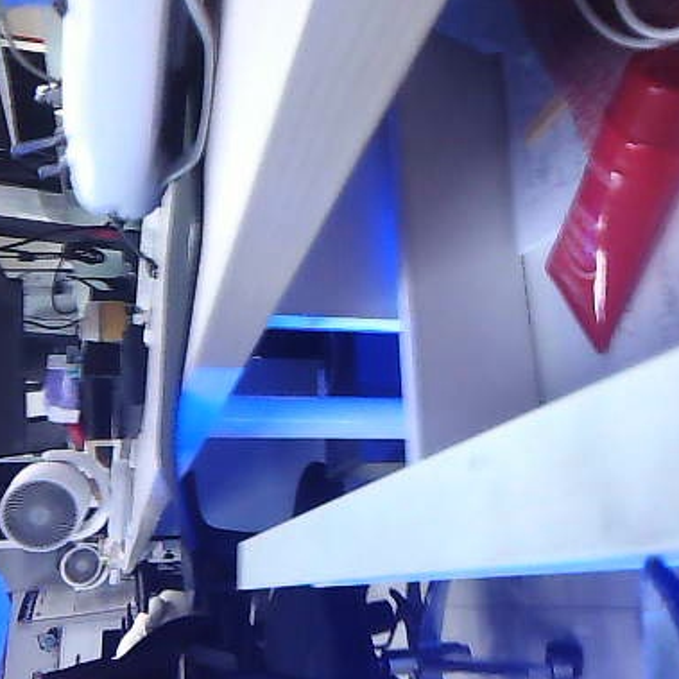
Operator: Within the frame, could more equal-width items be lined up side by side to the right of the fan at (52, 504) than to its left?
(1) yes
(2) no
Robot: (1)
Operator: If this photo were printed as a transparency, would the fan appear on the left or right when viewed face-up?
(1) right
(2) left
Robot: (2)
